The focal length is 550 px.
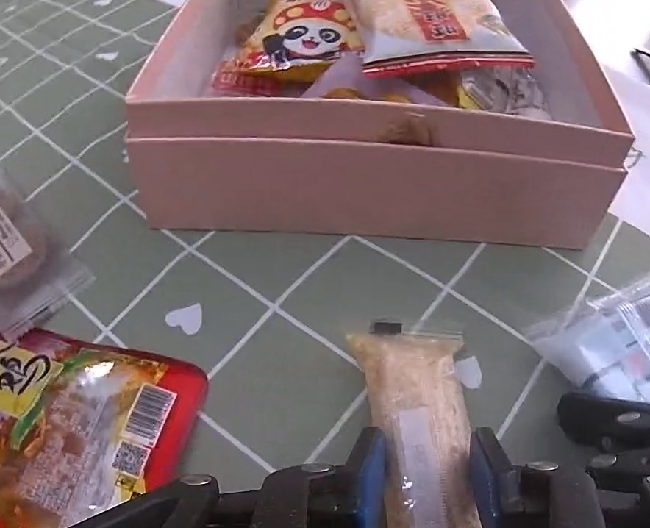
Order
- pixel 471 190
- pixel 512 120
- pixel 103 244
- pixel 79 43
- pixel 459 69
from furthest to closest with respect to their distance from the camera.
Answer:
1. pixel 79 43
2. pixel 459 69
3. pixel 103 244
4. pixel 471 190
5. pixel 512 120

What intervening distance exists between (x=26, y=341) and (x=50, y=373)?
1.02 inches

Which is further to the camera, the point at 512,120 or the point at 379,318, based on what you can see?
the point at 379,318

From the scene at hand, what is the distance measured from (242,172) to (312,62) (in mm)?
97

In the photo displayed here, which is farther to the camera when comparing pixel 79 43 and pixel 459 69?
pixel 79 43

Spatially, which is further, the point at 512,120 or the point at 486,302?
the point at 486,302

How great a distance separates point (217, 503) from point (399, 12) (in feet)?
0.814

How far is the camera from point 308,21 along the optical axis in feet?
0.962

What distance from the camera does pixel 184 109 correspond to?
0.624 ft

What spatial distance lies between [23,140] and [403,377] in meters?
0.262

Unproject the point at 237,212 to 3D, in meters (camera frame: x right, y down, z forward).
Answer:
(-0.037, -0.021, 0.228)

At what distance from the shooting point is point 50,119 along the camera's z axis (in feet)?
0.962

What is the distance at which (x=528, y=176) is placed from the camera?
0.202m

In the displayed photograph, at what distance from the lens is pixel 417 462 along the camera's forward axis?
134 mm

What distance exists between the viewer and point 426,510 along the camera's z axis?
12.4 cm

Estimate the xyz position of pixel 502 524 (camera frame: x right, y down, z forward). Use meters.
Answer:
(0.033, 0.050, 0.092)

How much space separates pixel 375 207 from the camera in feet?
0.729

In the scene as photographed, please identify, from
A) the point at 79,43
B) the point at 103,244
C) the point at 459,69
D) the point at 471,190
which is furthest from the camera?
the point at 79,43

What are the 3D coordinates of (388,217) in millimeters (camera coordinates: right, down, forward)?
(26, -19, 226)

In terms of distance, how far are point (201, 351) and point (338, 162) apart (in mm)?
87

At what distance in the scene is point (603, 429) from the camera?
15.4 centimetres

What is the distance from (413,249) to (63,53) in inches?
11.51

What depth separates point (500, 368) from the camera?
198 mm
